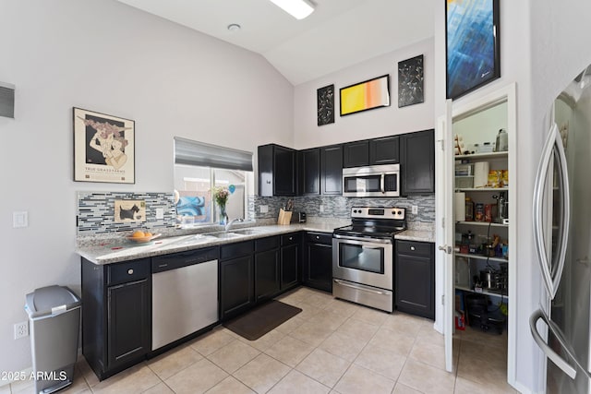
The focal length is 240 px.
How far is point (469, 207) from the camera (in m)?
2.827
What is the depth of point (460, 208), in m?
2.738
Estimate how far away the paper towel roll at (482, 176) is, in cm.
269.3
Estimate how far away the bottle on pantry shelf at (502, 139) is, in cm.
258.4
